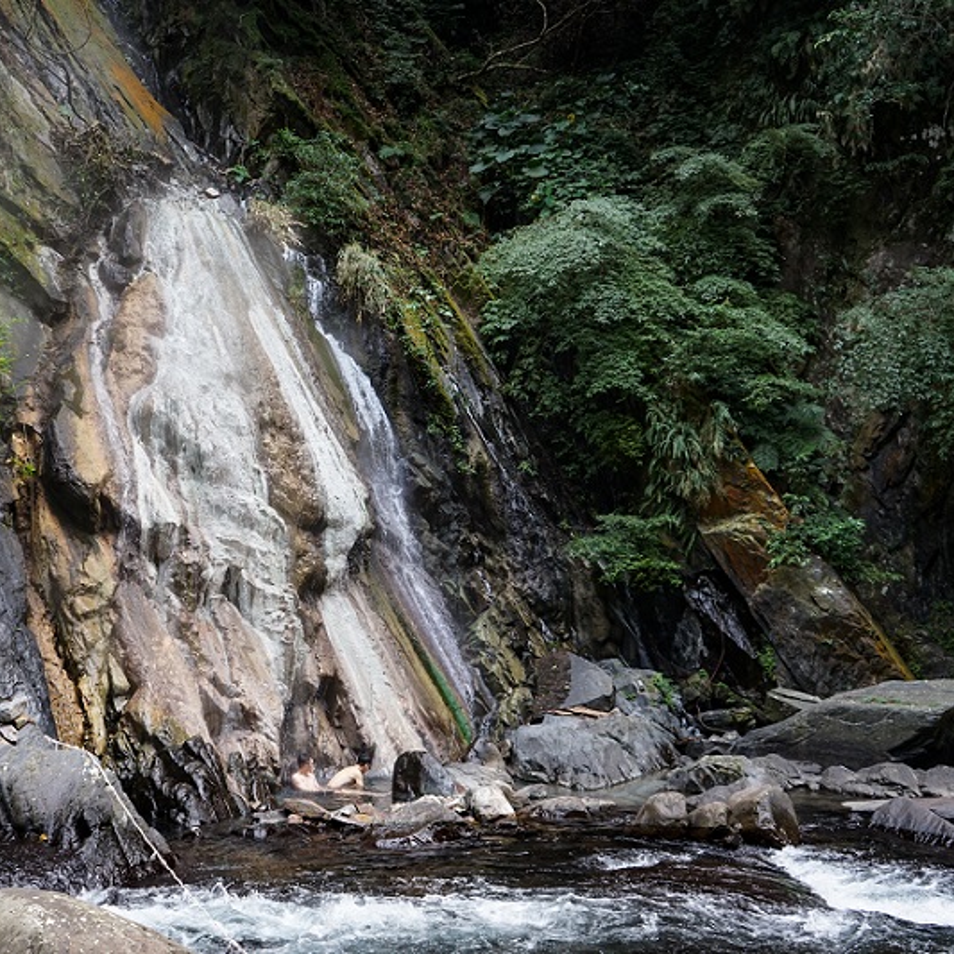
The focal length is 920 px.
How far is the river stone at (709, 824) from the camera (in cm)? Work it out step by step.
Endpoints: (688, 832), (736, 832)
Real size: about 34.6 cm
Size in the image = 736 - 688 = 48 px
Depth = focal length * real size / size in the image = 920 * 34.6 / 48 = 663.2 cm
